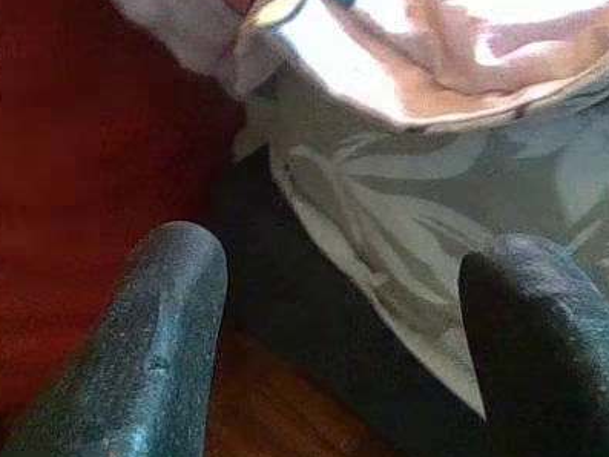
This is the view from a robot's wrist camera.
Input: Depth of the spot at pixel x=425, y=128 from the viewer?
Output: 316 millimeters.
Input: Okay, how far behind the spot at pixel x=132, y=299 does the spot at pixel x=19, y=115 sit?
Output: 383 millimeters.
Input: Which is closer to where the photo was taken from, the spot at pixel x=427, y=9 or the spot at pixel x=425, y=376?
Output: The spot at pixel x=427, y=9.
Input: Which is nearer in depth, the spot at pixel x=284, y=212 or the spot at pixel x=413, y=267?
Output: The spot at pixel x=413, y=267.
